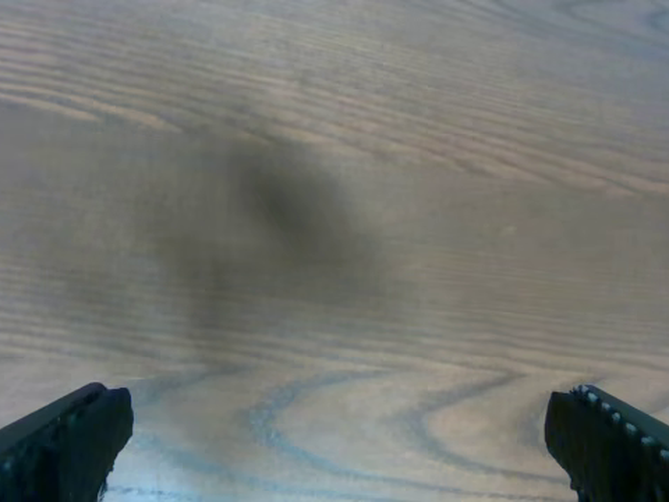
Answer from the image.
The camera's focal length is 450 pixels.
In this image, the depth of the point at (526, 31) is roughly 49.7 centimetres.
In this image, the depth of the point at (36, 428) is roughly 7.3 centimetres.
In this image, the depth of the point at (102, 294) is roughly 31.0 centimetres.
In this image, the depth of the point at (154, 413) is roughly 29.3 centimetres.
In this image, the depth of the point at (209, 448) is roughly 29.3 centimetres.
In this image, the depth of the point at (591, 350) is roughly 38.1 centimetres.
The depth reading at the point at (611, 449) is 7.9 centimetres.
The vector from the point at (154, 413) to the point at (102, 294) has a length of 8.7 centimetres.
